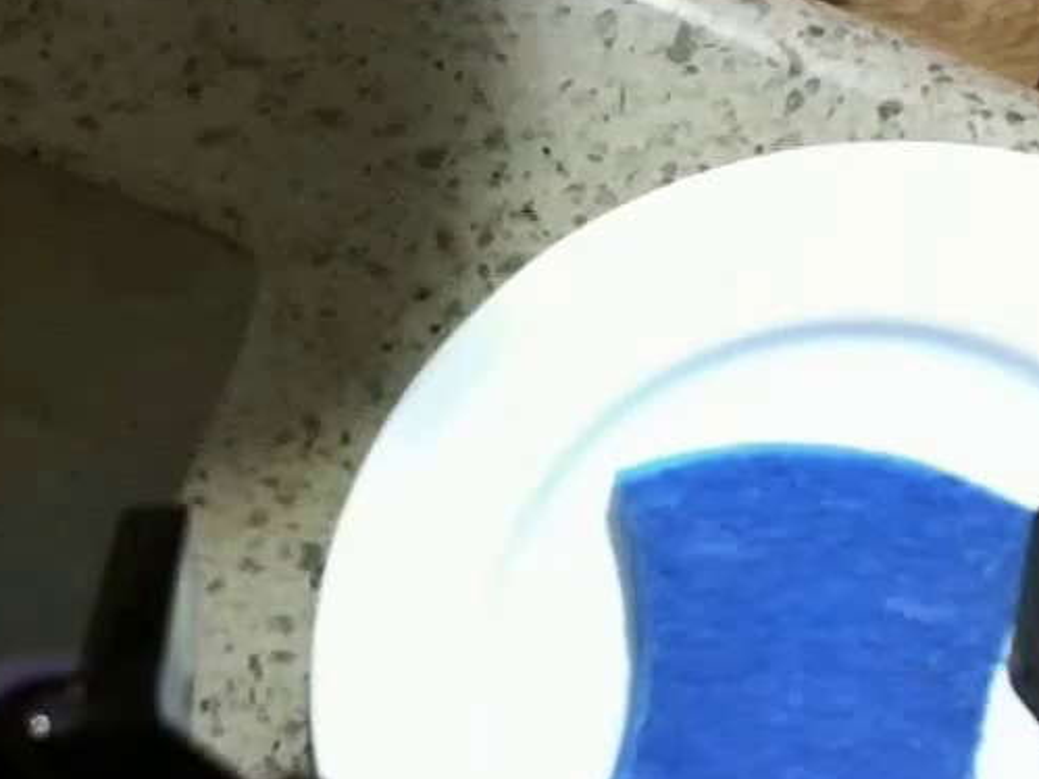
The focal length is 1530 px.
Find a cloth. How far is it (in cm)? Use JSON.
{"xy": [813, 659], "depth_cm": 30.3}
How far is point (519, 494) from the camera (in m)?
0.306
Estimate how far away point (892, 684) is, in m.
0.302
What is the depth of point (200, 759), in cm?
11.0
